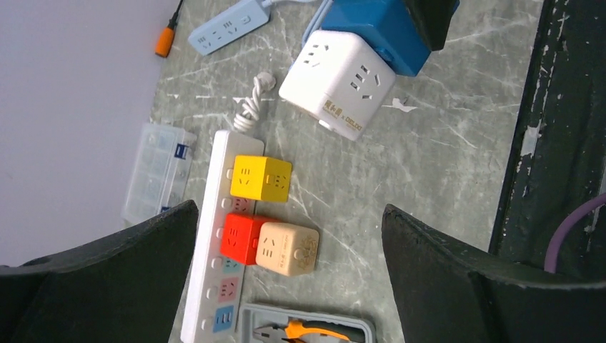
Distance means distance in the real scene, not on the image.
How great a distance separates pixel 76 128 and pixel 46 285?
682mm

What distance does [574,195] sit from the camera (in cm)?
27.4

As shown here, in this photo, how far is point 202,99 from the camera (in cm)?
60.8

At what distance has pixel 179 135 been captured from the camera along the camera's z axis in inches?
22.12

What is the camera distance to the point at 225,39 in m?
0.573

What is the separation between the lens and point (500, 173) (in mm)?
310

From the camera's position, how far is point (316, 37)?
0.217 metres

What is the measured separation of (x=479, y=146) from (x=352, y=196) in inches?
6.09

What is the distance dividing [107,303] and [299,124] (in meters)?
0.401

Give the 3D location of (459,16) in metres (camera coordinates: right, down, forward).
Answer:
(0.183, -0.182, 0.355)

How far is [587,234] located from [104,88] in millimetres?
784

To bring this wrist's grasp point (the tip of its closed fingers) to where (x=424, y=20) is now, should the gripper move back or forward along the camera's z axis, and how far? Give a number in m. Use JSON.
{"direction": "forward", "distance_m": 0.040}

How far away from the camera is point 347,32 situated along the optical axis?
0.202 metres

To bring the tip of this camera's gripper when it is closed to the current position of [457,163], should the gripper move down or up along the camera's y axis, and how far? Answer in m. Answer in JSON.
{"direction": "up", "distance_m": 0.028}

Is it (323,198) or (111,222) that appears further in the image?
(111,222)

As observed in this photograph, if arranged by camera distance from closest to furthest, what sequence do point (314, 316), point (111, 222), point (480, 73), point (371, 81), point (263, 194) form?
point (371, 81) → point (480, 73) → point (314, 316) → point (263, 194) → point (111, 222)

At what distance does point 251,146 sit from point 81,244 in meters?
0.471

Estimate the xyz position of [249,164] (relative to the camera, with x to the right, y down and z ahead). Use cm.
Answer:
(-7.3, -1.2, 42.5)

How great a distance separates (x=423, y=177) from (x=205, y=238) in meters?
0.293

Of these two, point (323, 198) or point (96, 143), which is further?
point (96, 143)

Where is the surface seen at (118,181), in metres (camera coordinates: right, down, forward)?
(-0.411, 0.019, 0.684)

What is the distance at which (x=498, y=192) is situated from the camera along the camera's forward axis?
309 millimetres

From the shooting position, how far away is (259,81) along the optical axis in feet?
1.511

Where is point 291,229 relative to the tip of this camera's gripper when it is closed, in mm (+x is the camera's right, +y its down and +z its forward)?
(-6, 50, 226)

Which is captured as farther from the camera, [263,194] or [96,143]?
[96,143]

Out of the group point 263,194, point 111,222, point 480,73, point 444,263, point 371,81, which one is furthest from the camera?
point 111,222

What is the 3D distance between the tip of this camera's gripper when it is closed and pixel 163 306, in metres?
0.066
